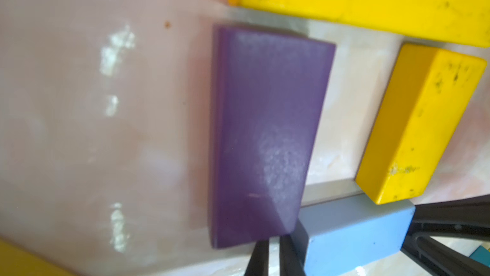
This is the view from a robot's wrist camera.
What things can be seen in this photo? A purple block, a light blue block, yellow blocks and dark gripper fingers are on or above a pale, shiny surface.
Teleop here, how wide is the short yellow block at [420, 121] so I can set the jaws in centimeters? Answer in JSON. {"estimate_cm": 3.2}
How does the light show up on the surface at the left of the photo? As bright, blurry reflections.
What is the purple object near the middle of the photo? It is a rectangular block.
